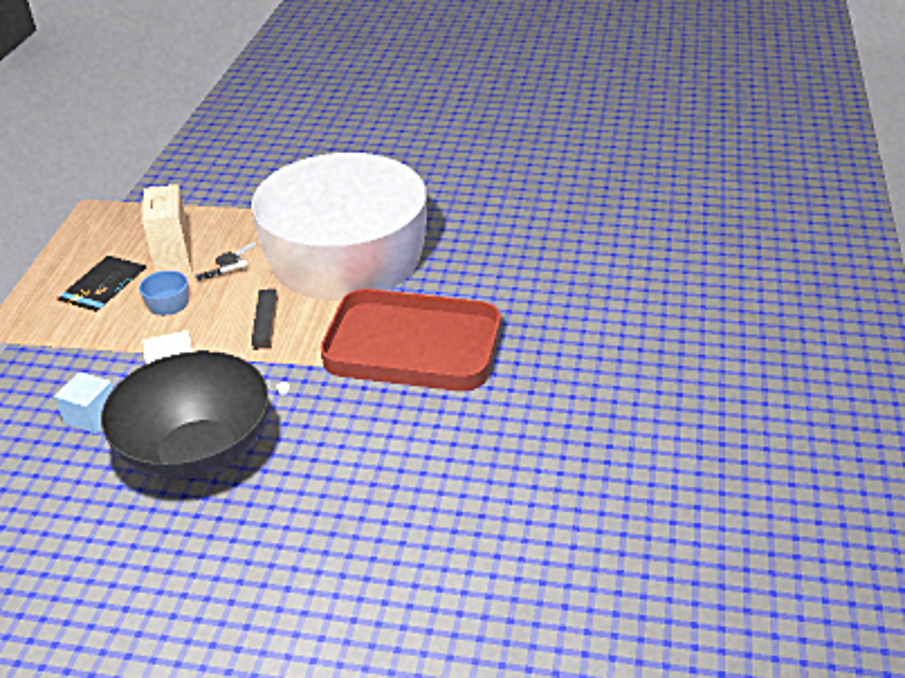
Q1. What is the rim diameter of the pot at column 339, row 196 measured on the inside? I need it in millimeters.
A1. 177

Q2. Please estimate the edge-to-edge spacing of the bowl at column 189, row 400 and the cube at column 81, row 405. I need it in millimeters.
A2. 30

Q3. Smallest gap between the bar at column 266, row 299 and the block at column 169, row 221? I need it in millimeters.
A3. 90

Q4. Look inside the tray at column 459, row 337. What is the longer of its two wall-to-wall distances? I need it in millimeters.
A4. 157

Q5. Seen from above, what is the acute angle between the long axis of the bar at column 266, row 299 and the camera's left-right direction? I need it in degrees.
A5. 88

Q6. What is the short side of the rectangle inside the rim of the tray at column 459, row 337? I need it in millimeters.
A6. 109

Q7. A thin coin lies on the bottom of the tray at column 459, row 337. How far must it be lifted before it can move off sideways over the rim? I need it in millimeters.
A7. 17

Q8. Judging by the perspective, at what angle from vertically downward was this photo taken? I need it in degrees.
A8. 50

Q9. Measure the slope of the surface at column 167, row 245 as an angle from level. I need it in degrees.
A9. 90

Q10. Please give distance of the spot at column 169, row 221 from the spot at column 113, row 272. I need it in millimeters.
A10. 104

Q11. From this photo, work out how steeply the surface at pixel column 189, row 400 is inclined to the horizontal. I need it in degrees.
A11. 42

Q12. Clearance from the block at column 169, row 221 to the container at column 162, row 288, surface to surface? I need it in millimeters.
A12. 19

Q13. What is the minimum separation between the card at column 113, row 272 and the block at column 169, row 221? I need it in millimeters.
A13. 12

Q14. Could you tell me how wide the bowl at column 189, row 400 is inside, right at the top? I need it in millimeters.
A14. 137

